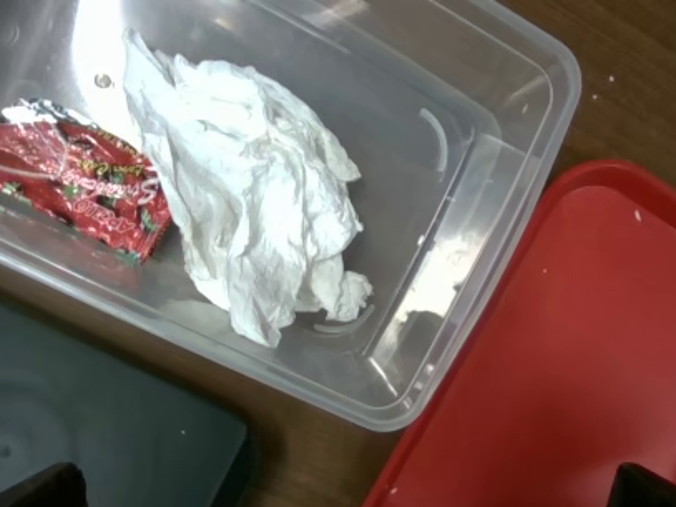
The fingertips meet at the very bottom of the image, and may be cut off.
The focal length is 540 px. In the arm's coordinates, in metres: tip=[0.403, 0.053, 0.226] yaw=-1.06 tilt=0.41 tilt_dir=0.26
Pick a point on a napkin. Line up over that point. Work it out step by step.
Napkin: at (251, 183)
Where the gripper would land: (309, 332)
Error right in the picture ≈ -0.030 m
Error up in the picture ≈ 0.080 m
Picture right, in the arm's axes = (cos(yaw), sin(yaw)) = (cos(-1.06), sin(-1.06)) = (0.489, -0.872)
Picture up, in the arm's axes = (-sin(yaw), cos(yaw)) = (0.872, 0.489)
Move = error right × picture right + error up × picture up = -0.030 × (0.489, -0.872) + 0.080 × (0.872, 0.489) = (0.055, 0.065) m
New position = tip + move = (0.403, 0.053) + (0.055, 0.065) = (0.458, 0.118) m
Length of the move = √(0.055² + 0.065²) = 0.085 m
Already lined up (within 0.02 m)? 0.085 ≥ 0.02, so no
